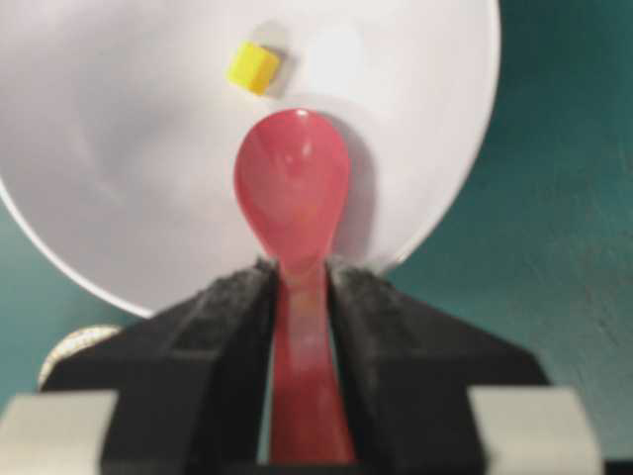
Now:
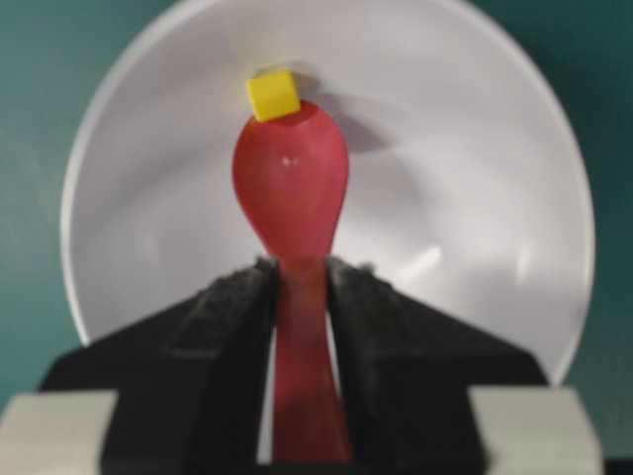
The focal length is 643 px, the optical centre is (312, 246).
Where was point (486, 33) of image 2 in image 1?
out of view
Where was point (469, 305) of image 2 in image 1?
[403, 105]
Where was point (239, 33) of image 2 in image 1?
out of view
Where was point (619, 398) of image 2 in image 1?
[568, 209]
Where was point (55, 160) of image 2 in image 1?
out of view
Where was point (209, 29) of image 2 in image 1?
out of view
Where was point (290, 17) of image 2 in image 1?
out of view
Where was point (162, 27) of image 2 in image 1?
out of view
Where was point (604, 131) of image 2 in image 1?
out of view
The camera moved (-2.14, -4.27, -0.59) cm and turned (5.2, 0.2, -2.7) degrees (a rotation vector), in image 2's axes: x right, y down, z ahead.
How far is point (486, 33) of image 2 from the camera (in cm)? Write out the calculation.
In image 1: out of view, so can't triangulate
Depth by eye ≈ 16.9 cm
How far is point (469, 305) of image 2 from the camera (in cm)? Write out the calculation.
In image 1: (403, 105)
Lens distortion: small
Without the rotation = (403, 105) rotated by (-5.2, -0.2, 2.7) degrees = (404, 169)
Parallax in y = 169 − 305 = -136 px
Pixels from centre = 169 − 246 = -77 px
Depth = (focal length × move down − pixels from centre × move ahead) / parallax = (643 × (-4.27) − (-77) × (-0.59)) / (-136) = (-2745.61 − 45.43) / (-136) = -2791.04 / (-136) = 20.5 cm
